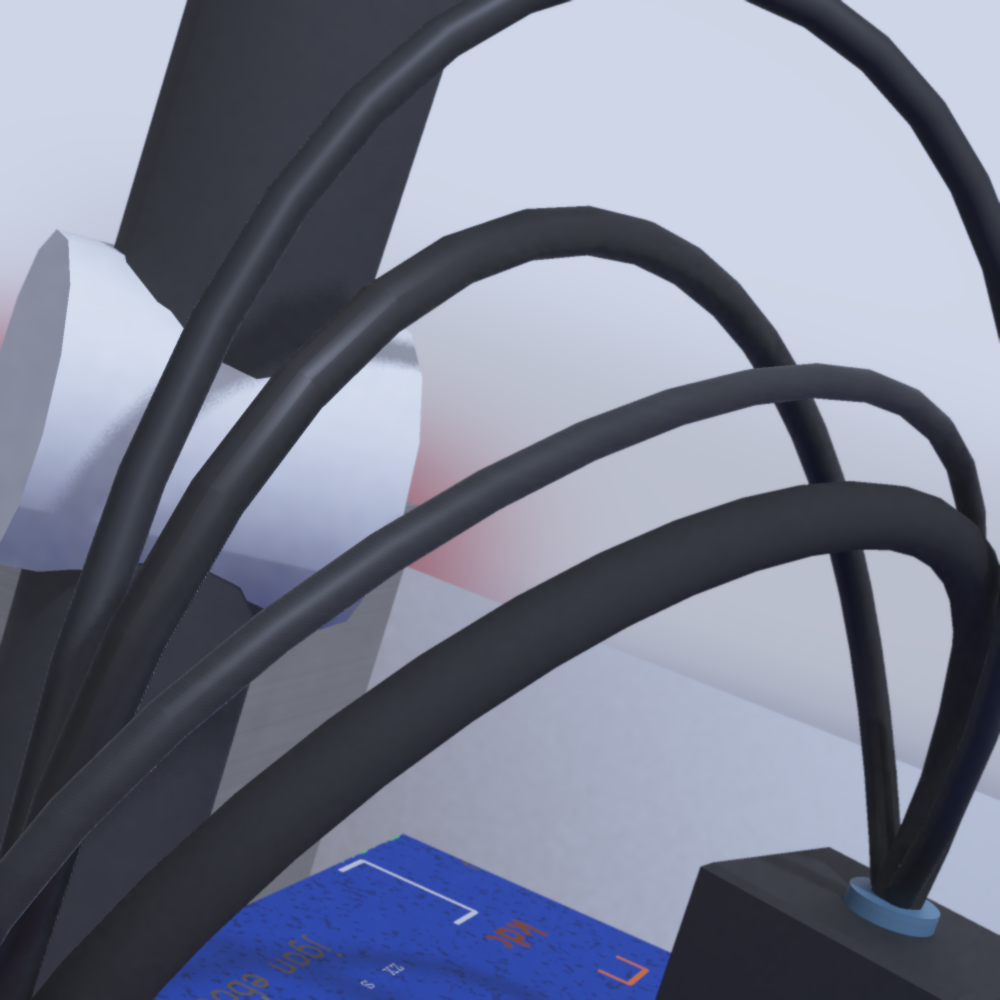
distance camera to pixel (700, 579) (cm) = 36.0
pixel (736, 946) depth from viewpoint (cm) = 52.7
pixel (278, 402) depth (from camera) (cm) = 29.6
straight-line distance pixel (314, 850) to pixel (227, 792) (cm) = 27.1
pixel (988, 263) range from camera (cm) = 41.8
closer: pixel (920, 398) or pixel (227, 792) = pixel (920, 398)
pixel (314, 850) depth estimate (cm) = 214.8
